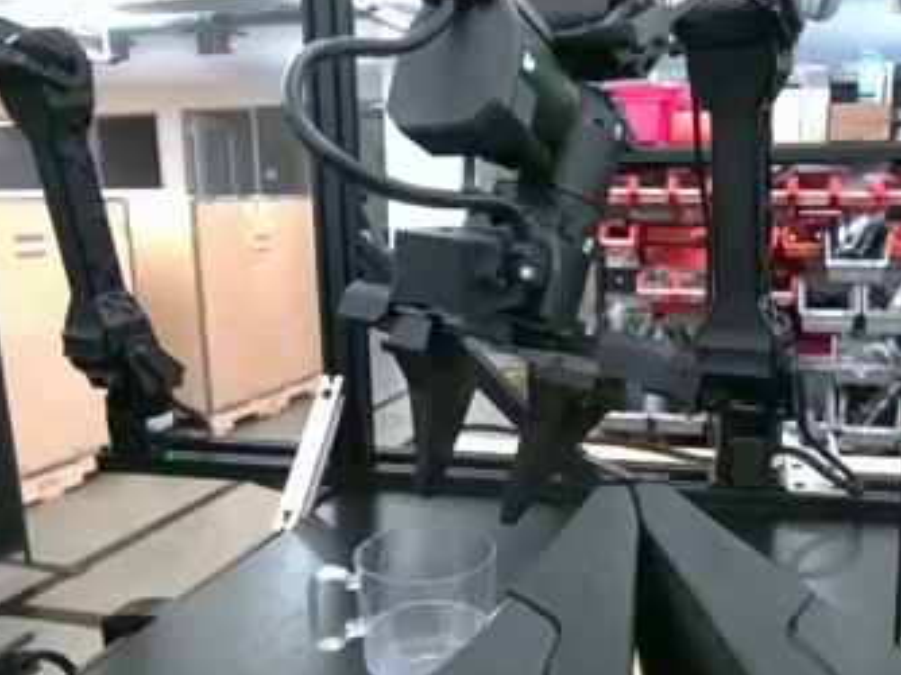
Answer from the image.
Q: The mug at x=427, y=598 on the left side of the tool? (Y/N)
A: Y
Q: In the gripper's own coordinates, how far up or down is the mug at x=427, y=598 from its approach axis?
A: 22.3 centimetres down
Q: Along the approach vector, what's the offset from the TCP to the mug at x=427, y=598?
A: 30.0 centimetres
